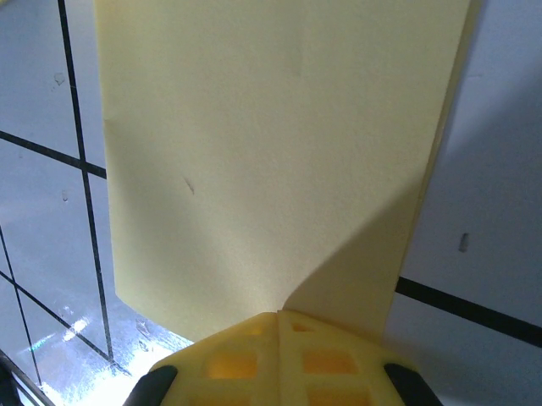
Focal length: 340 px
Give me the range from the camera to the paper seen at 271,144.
7.8 centimeters
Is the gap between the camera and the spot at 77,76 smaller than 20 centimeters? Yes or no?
yes
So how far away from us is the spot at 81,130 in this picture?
11.8 centimeters
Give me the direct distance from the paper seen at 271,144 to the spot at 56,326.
18.9 centimeters
